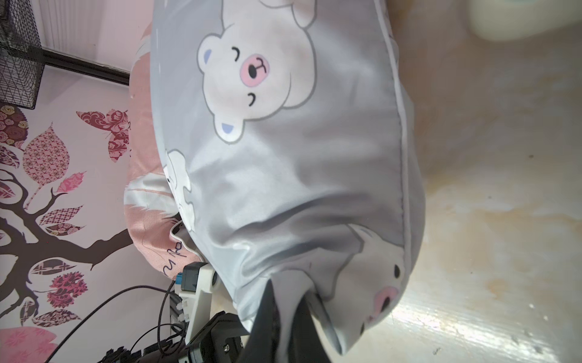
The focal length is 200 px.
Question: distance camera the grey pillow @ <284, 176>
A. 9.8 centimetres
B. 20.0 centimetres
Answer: A

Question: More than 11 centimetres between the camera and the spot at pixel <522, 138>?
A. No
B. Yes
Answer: B

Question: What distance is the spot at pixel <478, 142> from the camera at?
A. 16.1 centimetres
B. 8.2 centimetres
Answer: A

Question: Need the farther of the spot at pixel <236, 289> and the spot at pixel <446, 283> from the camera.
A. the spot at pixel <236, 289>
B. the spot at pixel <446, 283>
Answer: B

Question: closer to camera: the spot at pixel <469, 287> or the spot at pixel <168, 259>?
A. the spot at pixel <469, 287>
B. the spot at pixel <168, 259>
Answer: A

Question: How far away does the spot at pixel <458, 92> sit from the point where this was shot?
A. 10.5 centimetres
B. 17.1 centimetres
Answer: B

